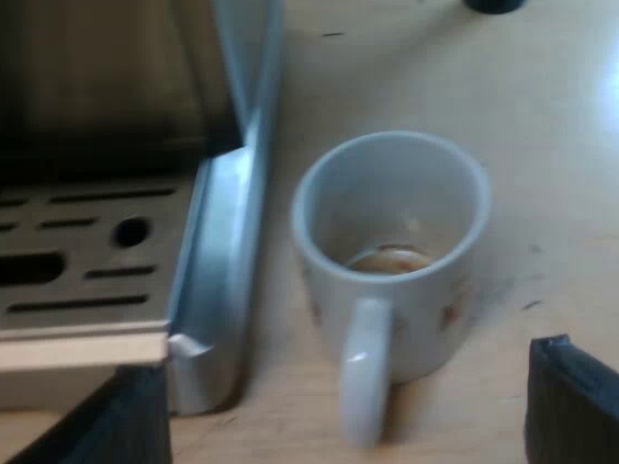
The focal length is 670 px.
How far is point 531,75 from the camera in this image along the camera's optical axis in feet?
1.526

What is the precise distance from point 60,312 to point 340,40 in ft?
0.994

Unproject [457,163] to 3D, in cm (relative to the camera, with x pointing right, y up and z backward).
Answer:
(6.6, 3.0, -29.7)

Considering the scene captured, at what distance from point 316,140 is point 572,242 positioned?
175 mm

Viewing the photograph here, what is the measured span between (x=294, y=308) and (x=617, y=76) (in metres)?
0.277

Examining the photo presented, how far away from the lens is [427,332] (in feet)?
0.971

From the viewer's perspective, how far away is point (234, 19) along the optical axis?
0.351m

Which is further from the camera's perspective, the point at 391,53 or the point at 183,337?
the point at 391,53

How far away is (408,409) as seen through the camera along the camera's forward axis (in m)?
0.327

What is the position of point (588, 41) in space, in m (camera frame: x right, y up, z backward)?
(0.199, 0.136, -0.480)

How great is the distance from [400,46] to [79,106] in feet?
0.815

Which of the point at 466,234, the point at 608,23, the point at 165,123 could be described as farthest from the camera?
the point at 608,23

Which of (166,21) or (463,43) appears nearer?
(166,21)

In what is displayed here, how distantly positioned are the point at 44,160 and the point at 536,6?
0.370 metres

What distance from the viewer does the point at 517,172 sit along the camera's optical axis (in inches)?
16.23

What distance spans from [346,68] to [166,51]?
7.64 inches

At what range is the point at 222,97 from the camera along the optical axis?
35.2 cm

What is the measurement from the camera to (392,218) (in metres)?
0.344

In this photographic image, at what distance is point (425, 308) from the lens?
27.8 cm

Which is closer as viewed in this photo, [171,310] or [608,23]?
[171,310]

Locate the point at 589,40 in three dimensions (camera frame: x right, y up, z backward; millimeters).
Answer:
(200, 137, -481)

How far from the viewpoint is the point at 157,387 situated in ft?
0.356

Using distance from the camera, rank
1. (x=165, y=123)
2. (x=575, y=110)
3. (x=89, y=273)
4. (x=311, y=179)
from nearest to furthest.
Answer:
1. (x=311, y=179)
2. (x=89, y=273)
3. (x=165, y=123)
4. (x=575, y=110)
